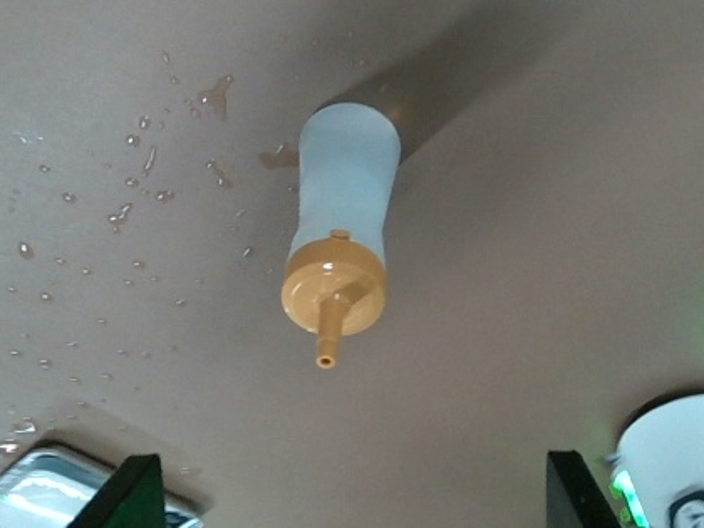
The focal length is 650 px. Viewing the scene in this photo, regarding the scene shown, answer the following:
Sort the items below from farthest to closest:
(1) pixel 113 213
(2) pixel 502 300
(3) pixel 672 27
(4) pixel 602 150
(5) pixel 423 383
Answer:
1. (5) pixel 423 383
2. (2) pixel 502 300
3. (1) pixel 113 213
4. (4) pixel 602 150
5. (3) pixel 672 27

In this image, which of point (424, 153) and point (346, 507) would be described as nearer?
point (424, 153)

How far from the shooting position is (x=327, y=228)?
34.2 cm

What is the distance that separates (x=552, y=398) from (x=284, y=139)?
1.206 feet

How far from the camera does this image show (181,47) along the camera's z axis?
417 mm

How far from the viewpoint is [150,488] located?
0.147m

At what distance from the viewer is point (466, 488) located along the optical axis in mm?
734

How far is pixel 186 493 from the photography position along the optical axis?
0.761 meters

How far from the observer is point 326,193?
37.0 centimetres

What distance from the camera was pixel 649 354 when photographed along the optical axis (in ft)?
1.907

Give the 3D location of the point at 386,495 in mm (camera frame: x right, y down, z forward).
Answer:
(40, 260, 747)

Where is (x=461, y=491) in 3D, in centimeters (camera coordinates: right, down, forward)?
(12.5, 25.6, 73.9)

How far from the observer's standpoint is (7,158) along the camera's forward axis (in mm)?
481

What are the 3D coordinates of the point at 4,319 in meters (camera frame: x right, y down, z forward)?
(-0.303, 0.047, 0.591)

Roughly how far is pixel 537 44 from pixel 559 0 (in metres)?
0.030

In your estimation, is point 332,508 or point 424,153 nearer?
point 424,153

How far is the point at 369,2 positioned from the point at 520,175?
0.165m

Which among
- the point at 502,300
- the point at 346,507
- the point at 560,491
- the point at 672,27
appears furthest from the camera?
the point at 346,507

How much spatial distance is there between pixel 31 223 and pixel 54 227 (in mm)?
17

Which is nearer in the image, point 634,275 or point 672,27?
point 672,27

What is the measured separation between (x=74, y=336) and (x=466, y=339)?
0.350 meters

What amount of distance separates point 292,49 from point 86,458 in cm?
51.3

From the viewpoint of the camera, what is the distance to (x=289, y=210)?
49.8 cm
